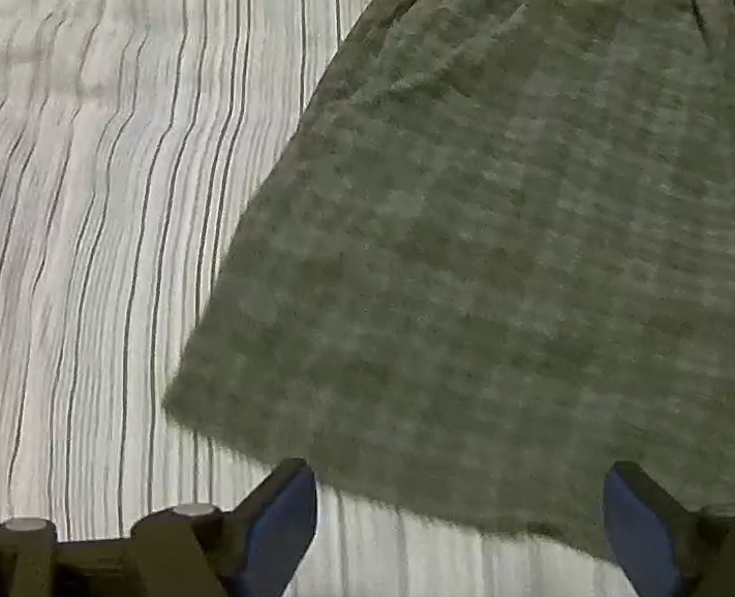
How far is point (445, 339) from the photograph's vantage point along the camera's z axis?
303 millimetres

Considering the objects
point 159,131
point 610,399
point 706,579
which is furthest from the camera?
point 159,131

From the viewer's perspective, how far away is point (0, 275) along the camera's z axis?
13.40 inches

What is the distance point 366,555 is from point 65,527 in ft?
0.417

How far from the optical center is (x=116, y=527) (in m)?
0.290

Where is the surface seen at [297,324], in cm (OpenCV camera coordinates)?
(-2.9, 1.1, 30.8)

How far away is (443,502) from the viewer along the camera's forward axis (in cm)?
28.0

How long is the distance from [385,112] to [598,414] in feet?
0.539

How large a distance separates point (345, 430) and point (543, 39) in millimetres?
200

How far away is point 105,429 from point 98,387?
0.019 m

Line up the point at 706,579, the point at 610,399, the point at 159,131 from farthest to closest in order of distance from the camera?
the point at 159,131, the point at 610,399, the point at 706,579

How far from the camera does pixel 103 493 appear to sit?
0.971 ft

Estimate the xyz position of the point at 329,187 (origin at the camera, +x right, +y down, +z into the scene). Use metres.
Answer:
(-0.017, -0.048, 0.329)

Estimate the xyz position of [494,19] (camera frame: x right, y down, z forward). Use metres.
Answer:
(0.059, -0.136, 0.348)

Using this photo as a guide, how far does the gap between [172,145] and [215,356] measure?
12.1 centimetres

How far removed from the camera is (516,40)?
0.336 metres

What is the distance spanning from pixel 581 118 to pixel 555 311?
0.308 ft

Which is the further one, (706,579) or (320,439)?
(320,439)

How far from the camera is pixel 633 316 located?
30.1cm

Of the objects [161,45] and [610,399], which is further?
[161,45]

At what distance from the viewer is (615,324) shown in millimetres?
300

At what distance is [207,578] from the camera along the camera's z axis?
83 mm

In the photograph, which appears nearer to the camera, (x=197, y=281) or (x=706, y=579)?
(x=706, y=579)
